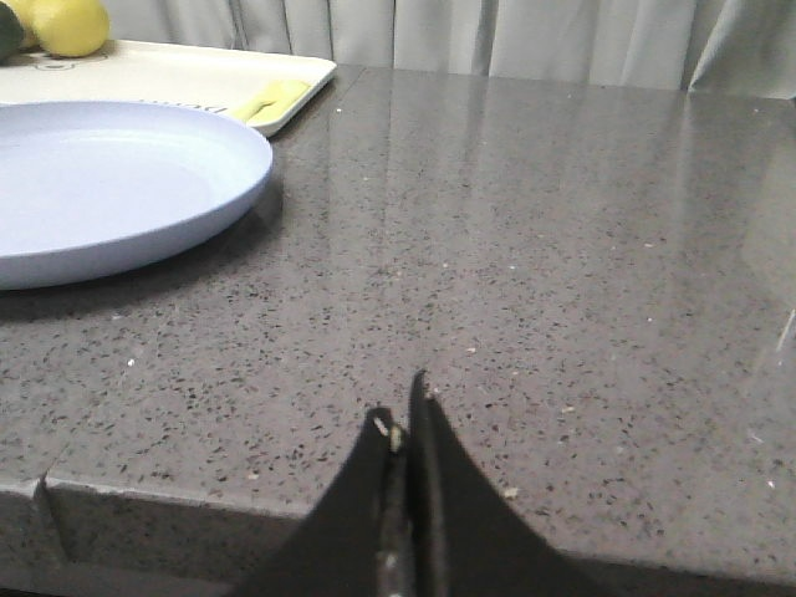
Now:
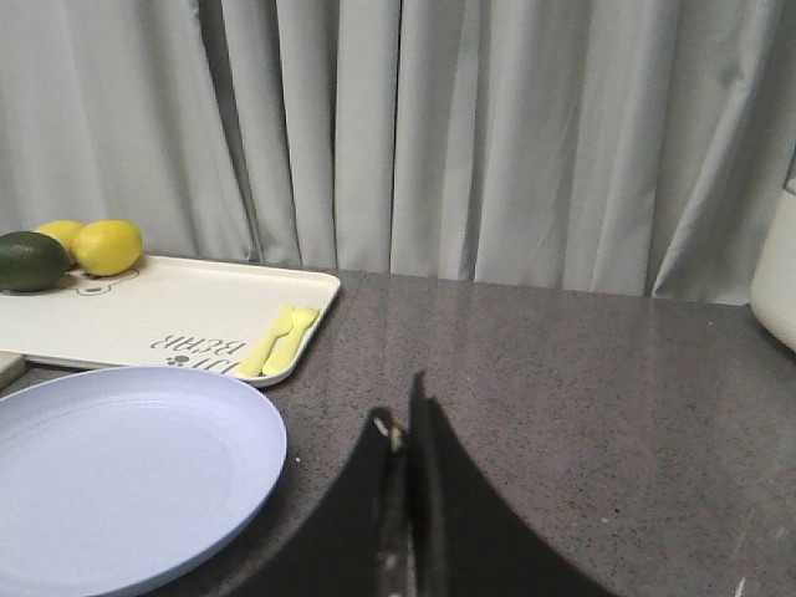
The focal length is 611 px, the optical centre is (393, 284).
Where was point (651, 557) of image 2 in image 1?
[703, 276]
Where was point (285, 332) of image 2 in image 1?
[272, 101]
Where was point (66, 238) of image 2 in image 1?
[19, 5]
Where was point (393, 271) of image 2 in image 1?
[397, 63]
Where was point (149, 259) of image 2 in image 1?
[118, 44]
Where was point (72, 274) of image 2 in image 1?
[31, 55]
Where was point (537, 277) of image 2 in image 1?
[560, 70]
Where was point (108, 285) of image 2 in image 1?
[72, 64]
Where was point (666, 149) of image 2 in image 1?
out of view
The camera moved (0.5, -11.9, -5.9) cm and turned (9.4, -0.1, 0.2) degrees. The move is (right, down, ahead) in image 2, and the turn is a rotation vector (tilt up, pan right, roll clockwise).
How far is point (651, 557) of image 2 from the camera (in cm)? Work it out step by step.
In image 1: (703, 276)
Lens distortion: small
Corrected for the turn = (703, 276) rotated by (-9.4, 0.1, -0.2) degrees = (708, 376)
Parallax in y = 376 - 557 = -181 px
Pixels from centre = 376 - 284 = 92 px
Depth = (focal length * move down - pixels from centre * move ahead) / parallax = (611 * (-11.9) - 92 * (-5.9)) / (-181) = (-7270.9 - (-542.8)) / (-181) = -6728.1 / (-181) = 37.2 cm
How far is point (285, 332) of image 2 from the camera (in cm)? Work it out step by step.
In image 1: (272, 101)
Lens distortion: small
Corrected for the turn = (272, 101) rotated by (-9.4, 0.1, -0.2) degrees = (277, 206)
Parallax in y = 206 - 332 = -126 px
Pixels from centre = 206 - 284 = -78 px
Depth = (focal length * move down - pixels from centre * move ahead) / parallax = (611 * (-11.9) - (-78) * (-5.9)) / (-126) = (-7270.9 - 460.2) / (-126) = -7731.1 / (-126) = 61.4 cm
